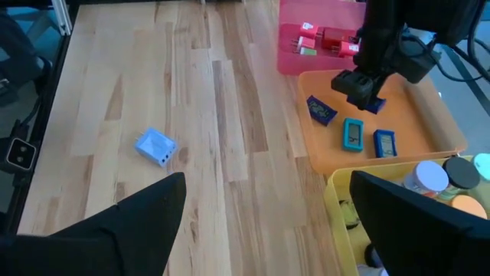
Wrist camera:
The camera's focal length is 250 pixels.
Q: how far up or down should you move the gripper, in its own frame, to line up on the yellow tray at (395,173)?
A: In the end effector's frame, the vertical correction needed to align with the yellow tray at (395,173) is 5.5 in down.
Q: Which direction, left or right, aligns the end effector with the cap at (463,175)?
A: The cap at (463,175) is positioned to the gripper's right.
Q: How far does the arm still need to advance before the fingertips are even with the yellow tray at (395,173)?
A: Along the tool axis, the yellow tray at (395,173) sits beyond the tool tip by 10.2 in.
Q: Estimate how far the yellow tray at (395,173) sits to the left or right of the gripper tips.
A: Laterally, the yellow tray at (395,173) lies away from the gripper tips by 8.9 in right.
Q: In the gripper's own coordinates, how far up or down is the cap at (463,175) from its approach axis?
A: For the arm to point straight at the cap at (463,175), its up/down shift in the gripper's own frame is 4.4 in down.
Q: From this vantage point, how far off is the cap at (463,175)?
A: The distance between the lens and the cap at (463,175) is 13.3 in.
